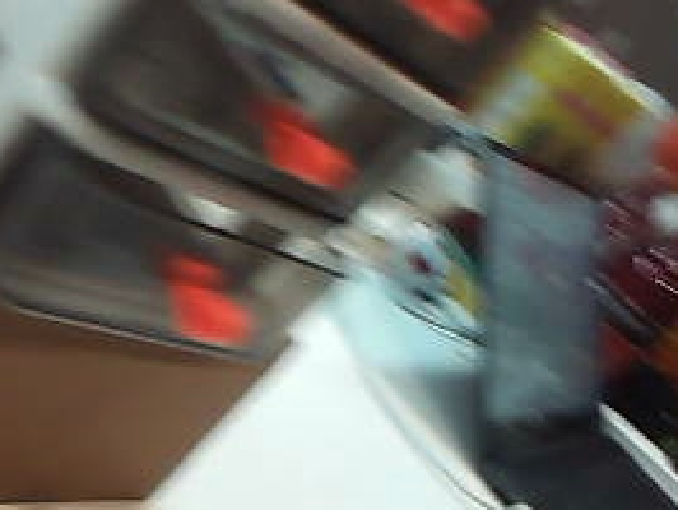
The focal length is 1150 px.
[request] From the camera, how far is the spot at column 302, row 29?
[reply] 11.5in.
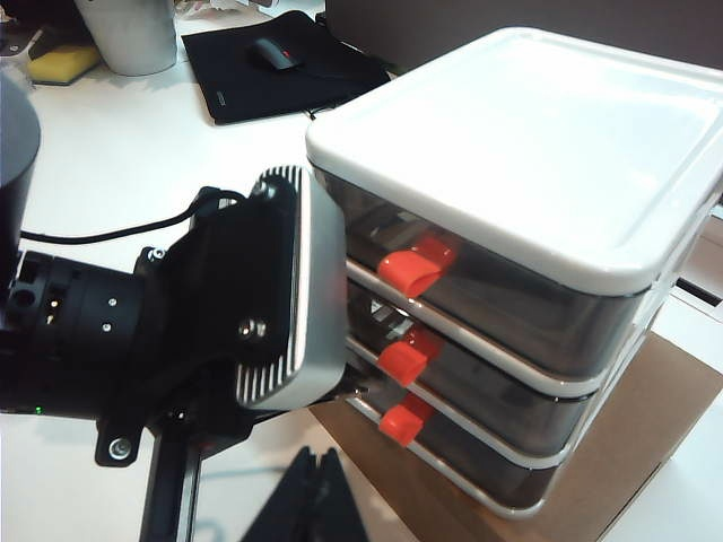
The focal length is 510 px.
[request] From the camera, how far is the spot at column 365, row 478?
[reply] 13.8in.
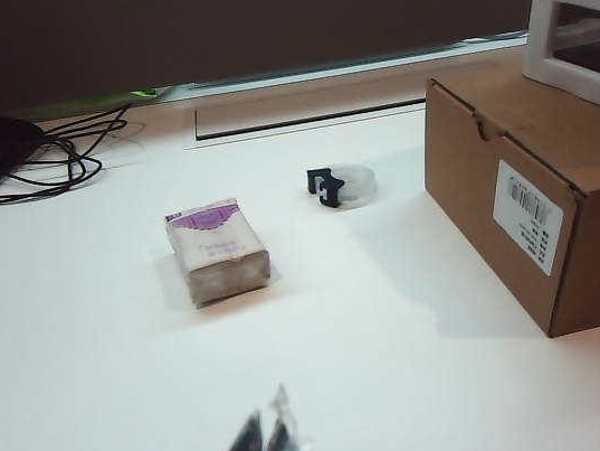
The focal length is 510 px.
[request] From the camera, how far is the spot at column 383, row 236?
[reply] 14.6in.
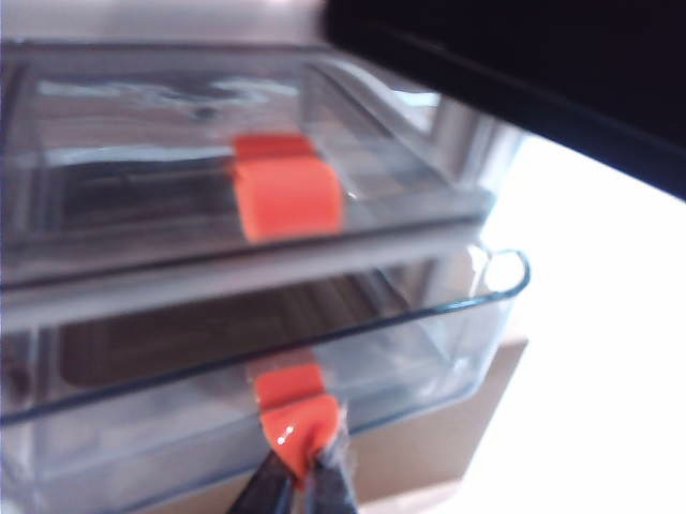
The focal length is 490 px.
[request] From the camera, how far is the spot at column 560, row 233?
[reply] 17.2in.
